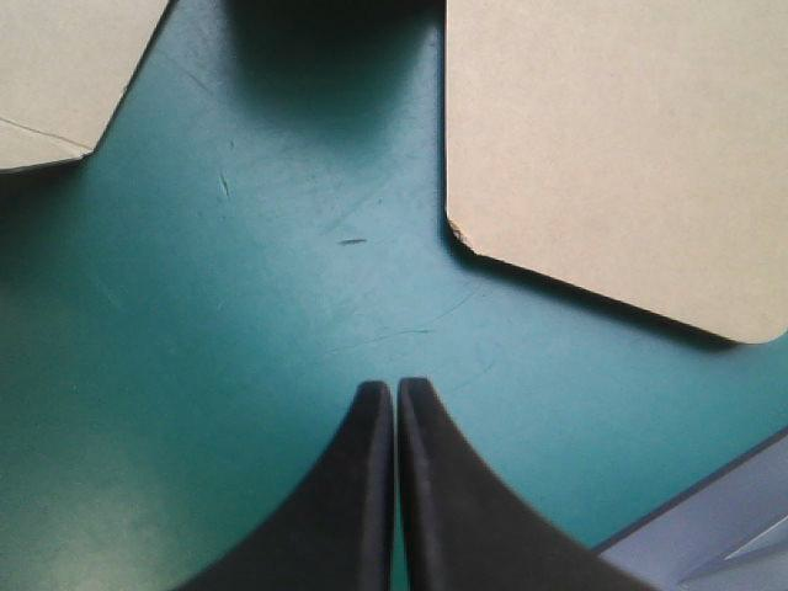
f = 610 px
Along the approach direction, how far is the box at pixel <616, 161> past the fingertips?
=> 12.9 centimetres more.
Does the end effector need a leftward or rightward shift to align with the box at pixel <616, 161>?
=> My answer: right.
How much should the hand move up or down, in its own frame, to line up with the box at pixel <616, 161>?
=> Move 2.6 centimetres up.
